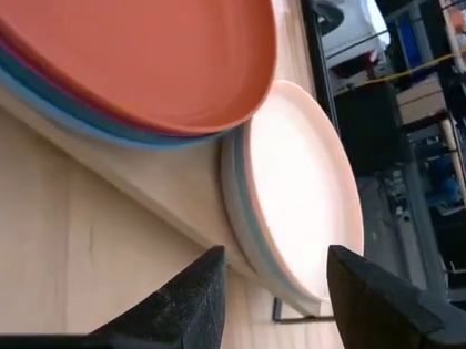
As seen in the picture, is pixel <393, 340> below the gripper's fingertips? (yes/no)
Yes.
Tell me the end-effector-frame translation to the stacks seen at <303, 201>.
Shift 3.7cm right, 5.9cm down and 20.0cm forward.
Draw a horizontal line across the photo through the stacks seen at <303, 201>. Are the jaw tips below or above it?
In the photo, the jaw tips are below the stacks seen at <303, 201>.
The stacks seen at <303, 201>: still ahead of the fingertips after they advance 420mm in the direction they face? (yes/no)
No.
